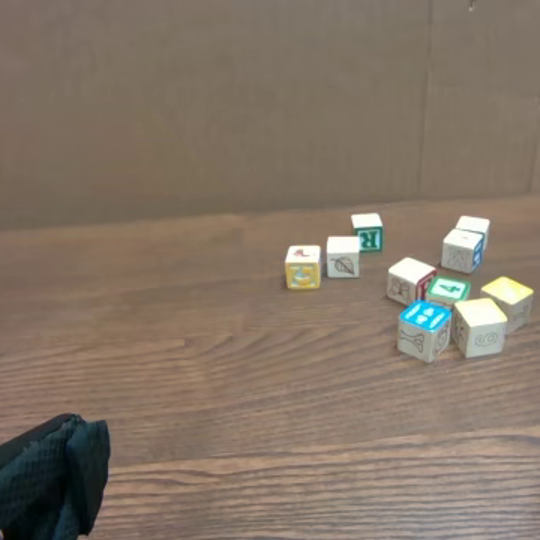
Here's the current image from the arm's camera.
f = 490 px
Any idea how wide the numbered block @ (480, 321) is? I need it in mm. Roughly 36 millimetres.
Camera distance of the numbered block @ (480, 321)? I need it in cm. That's 35.4 centimetres.
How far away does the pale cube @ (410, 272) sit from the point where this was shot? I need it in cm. About 42.0 centimetres from the camera.
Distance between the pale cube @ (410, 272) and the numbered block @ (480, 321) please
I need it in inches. ~3.4 inches
